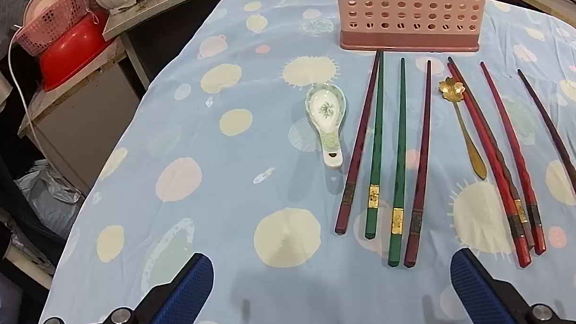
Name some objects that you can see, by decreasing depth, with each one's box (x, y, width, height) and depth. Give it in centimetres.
- white ceramic spoon: [306, 83, 40, 84], 27.8 cm
- gold metal spoon: [439, 77, 48, 103], 26.8 cm
- green chopstick: [365, 52, 19, 187], 21.7 cm
- dark red chopstick: [335, 50, 47, 184], 20.3 cm
- dark red chopstick: [404, 60, 27, 208], 17.9 cm
- green chopstick: [388, 58, 19, 209], 17.9 cm
- dark red chopstick: [480, 62, 66, 193], 17.9 cm
- dark red chopstick: [448, 57, 83, 191], 17.5 cm
- dark red chopstick: [448, 57, 83, 211], 17.1 cm

